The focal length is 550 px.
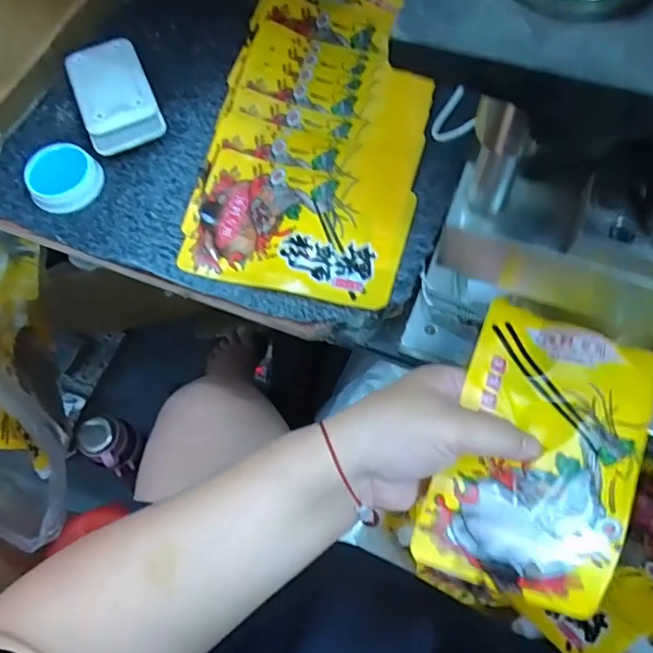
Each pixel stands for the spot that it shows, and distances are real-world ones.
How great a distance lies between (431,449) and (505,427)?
5.0 cm

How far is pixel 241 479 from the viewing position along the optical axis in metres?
0.317

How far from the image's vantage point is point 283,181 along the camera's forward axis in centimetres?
47.2

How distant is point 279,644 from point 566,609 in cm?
18.7

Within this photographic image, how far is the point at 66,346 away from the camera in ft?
3.528

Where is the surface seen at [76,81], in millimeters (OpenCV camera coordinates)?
(-227, -223, 502)

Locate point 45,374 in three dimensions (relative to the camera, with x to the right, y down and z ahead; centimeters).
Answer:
(-42.9, 7.3, 84.2)

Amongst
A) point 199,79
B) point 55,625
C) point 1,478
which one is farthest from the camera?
point 1,478

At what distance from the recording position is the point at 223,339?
1033 millimetres

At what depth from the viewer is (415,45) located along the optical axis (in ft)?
0.546

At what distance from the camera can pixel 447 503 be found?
0.329 metres

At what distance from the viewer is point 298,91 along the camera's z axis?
0.508 meters

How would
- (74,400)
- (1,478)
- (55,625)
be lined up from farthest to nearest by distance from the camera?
(74,400) → (1,478) → (55,625)

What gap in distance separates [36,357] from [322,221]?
1.912 ft

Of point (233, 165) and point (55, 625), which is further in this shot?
point (233, 165)

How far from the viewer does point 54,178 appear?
47.6 cm

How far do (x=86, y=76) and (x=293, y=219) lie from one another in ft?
0.791

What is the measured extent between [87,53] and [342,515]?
47.6 centimetres

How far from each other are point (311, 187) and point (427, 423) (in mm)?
240

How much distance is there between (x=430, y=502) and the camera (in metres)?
0.330

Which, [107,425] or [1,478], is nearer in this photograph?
[1,478]

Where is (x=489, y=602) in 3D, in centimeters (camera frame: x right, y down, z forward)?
(15.7, 26.5, 53.0)

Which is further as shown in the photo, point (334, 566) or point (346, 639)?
point (334, 566)
